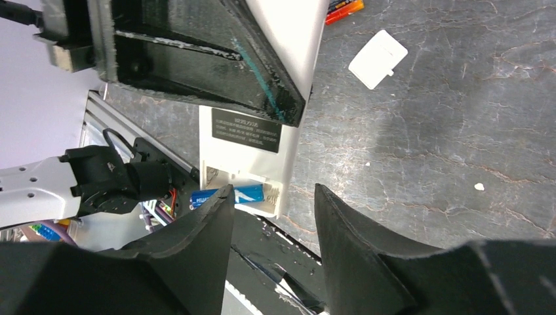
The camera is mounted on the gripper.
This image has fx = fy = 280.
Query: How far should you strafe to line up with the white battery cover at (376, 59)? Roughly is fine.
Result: right: 10 cm
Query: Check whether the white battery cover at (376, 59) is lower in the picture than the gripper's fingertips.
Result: no
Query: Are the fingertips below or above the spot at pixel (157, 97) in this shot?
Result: below
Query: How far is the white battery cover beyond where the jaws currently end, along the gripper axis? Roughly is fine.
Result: ~18 cm
